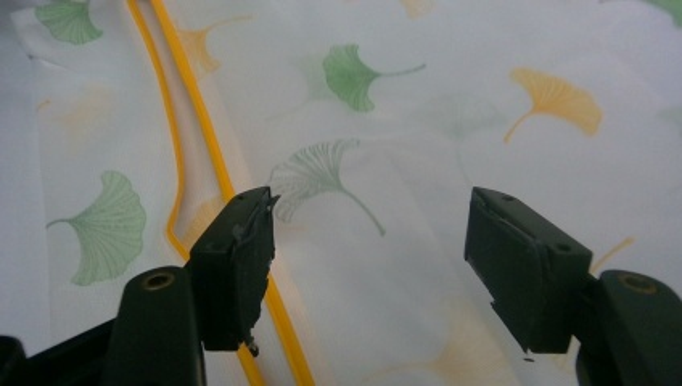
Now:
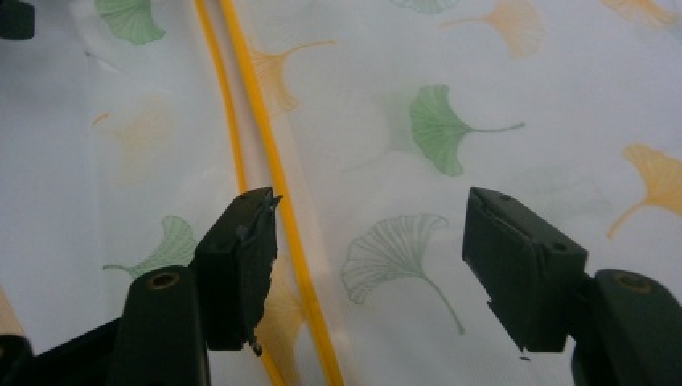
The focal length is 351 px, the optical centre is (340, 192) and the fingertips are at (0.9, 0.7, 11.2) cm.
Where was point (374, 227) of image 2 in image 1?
[295, 154]
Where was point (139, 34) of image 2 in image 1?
[78, 35]
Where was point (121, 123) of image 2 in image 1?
[63, 107]
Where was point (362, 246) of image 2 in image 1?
[284, 169]
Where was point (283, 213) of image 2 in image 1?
[215, 163]
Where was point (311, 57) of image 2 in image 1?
[231, 30]
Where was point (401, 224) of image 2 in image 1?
[318, 148]
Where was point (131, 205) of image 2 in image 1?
[72, 169]
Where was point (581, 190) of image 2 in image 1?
[479, 109]
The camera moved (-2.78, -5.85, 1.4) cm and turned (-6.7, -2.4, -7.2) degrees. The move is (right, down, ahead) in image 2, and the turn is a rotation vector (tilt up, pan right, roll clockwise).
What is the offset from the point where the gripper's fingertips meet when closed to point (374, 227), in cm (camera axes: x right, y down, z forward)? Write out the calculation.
Same point in image 1: (295, 154)
Lens distortion: small
Without the rotation = (295, 154) rotated by (6.7, 2.4, 7.2) degrees = (317, 108)
Disparity in y = 108 - 227 = -119 px
Pixels from centre = 108 - 192 = -84 px
Depth = (focal length * move down - pixels from centre * move ahead) / disparity = (351 * (-5.85) - (-84) * 1.4) / (-119) = (-2053.35 - (-117.6)) / (-119) = -1935.75 / (-119) = 16.3 cm
Right of the camera = (x - centre x) * depth / focal length = (374 - 340) * 16.3 / 351 = 1.6 cm
Down from the camera = (y - centre y) * depth / focal length = (227 - 192) * 16.3 / 351 = 1.6 cm
From the fingertips = (right, down, depth) - fingertips = (1.6, 1.6, 16.3) - (0.9, 0.7, 11.2) = (0.7, 0.9, 5.1) cm
Would closing now pinch that exact spot? no
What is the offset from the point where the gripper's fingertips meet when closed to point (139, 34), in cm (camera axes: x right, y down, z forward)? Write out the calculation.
Same point in image 1: (78, 35)
Lens distortion: small
Without the rotation = (78, 35) rotated by (6.7, 2.4, 7.2) degrees = (109, -44)
Disparity in y = -44 - 34 = -78 px
Pixels from centre = -44 - 192 = -236 px
Depth = (focal length * move down - pixels from centre * move ahead) / disparity = (351 * (-5.85) - (-236) * 1.4) / (-78) = (-2053.35 - (-330.4)) / (-78) = -1722.95 / (-78) = 22.1 cm
Right of the camera ~ -12.8 cm
Down from the camera ~ -10.1 cm
From the fingertips = (right, down, depth) - fingertips = (-12.8, -10.1, 22.1) - (0.9, 0.7, 11.2) = (-13.7, -10.8, 10.9) cm
Would closing now pinch that exact spot? no
